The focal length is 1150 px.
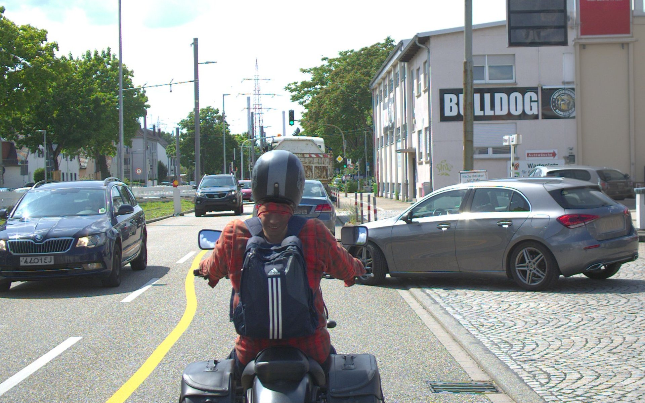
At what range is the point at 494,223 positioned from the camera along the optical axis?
14.8m

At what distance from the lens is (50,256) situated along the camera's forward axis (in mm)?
15661

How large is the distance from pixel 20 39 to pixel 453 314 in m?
48.2

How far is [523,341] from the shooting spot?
1044 cm

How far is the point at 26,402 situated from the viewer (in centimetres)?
785

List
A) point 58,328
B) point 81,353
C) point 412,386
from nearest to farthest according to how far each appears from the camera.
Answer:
1. point 412,386
2. point 81,353
3. point 58,328

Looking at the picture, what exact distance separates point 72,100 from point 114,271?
59674 mm

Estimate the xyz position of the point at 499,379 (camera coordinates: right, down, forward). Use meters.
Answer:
(1.38, 1.40, 8.88)

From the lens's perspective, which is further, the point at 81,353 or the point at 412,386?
the point at 81,353

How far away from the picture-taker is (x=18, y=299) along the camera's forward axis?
14788mm

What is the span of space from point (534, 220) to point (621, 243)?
1.10 meters

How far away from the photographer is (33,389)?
8.40 metres

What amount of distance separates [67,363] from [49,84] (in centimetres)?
5219

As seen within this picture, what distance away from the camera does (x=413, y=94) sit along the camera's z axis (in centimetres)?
6370

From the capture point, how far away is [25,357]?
995 cm

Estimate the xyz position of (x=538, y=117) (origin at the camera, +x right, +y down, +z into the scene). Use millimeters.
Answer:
(9334, -3412, 49375)

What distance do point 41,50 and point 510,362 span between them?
172 ft

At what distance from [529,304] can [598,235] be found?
4.37 ft

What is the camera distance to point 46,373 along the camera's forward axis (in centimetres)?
918

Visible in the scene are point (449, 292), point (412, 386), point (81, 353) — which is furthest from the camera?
point (449, 292)

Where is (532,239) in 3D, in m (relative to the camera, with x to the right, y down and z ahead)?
(2.64, 0.52, 14.32)

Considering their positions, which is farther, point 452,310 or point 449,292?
point 449,292

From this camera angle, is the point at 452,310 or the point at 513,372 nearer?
the point at 513,372
